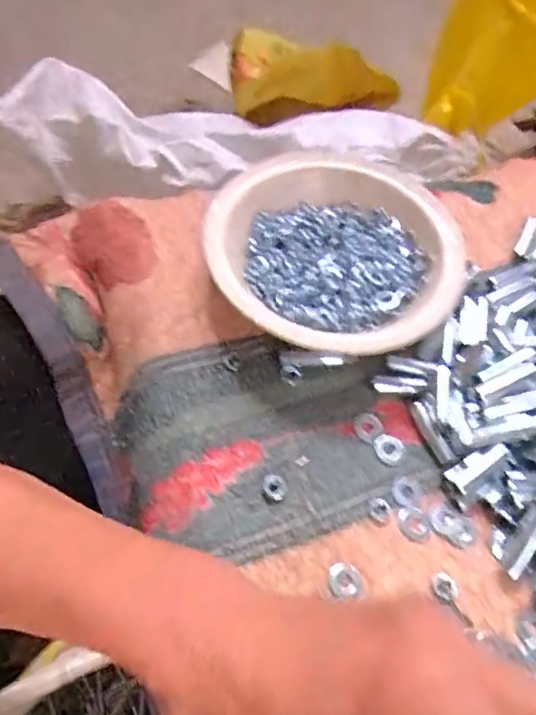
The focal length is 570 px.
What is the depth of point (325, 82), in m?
1.033
